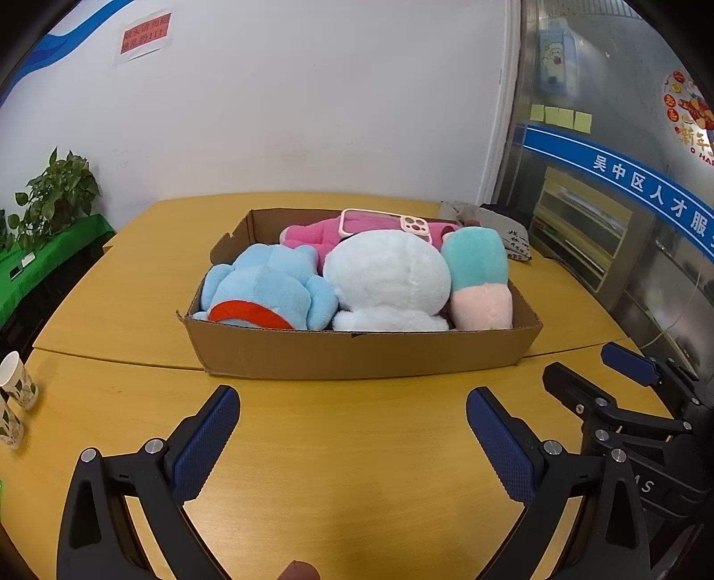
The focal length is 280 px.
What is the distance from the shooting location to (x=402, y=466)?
0.238m

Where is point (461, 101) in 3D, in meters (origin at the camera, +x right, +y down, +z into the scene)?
(0.400, -0.765, 0.748)

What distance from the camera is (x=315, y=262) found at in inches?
14.86

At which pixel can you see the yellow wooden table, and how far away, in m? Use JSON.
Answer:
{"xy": [357, 469], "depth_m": 0.233}

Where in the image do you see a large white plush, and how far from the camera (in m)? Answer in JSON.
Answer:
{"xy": [388, 277], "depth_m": 0.293}

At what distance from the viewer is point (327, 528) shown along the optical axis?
181 millimetres

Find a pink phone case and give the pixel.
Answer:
[384,223]

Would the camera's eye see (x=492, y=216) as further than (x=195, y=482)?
Yes

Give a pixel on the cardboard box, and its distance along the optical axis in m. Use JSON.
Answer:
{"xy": [357, 353], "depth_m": 0.285}

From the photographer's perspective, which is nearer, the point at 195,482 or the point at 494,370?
the point at 195,482

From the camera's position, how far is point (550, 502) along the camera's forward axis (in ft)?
0.143

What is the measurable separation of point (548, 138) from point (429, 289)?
0.949 meters

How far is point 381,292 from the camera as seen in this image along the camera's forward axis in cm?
29.6

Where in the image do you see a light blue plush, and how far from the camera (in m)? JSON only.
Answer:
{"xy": [272, 290], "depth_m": 0.276}

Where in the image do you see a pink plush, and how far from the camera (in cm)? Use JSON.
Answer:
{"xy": [313, 232], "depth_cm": 46.7}

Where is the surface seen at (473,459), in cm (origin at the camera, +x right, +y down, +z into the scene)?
(13.0, 16.5, 24.4)

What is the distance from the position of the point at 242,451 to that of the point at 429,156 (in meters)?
1.046

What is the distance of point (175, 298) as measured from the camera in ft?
1.292

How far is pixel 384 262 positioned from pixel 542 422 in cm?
29.7

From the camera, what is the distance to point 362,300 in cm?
30.5

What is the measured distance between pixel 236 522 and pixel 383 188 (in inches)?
40.67

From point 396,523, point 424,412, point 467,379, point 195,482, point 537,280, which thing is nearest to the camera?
point 195,482

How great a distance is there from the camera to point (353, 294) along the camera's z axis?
0.308 meters
